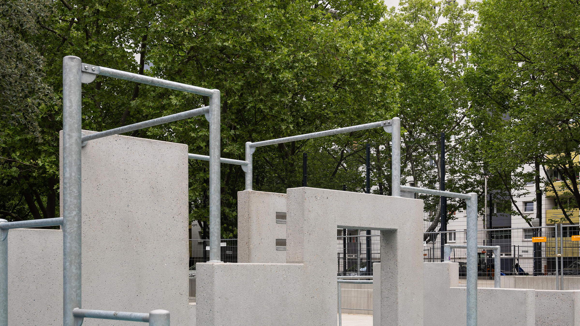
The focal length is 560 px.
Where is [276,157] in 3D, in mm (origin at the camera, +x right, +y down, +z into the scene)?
(-518, -223, 21828)

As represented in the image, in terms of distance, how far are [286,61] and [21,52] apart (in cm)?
764

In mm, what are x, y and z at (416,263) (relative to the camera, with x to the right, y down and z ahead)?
(1431, 1135, 6281)

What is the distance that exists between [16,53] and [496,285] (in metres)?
10.7

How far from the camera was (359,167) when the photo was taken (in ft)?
71.7

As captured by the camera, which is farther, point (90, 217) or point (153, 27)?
point (153, 27)

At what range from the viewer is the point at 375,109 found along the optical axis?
19.2m

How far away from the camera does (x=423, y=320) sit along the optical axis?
7086 millimetres

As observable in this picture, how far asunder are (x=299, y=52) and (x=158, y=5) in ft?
15.7

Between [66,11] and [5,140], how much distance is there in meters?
4.56

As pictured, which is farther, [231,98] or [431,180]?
[431,180]

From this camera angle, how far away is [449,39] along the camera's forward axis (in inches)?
1400

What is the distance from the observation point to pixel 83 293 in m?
4.59

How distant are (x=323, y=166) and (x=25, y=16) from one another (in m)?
9.99

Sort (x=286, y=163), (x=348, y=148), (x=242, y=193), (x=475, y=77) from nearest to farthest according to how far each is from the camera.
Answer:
(x=242, y=193) → (x=286, y=163) → (x=348, y=148) → (x=475, y=77)

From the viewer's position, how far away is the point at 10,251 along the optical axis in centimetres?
462

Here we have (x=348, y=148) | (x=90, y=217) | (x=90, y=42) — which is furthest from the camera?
(x=348, y=148)

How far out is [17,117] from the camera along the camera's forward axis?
11734mm

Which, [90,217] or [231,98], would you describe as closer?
[90,217]

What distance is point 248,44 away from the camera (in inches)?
675

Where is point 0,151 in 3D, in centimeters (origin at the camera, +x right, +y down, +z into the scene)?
(-818, -32, 1568)

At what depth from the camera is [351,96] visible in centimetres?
1919

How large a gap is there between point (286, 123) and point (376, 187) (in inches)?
408
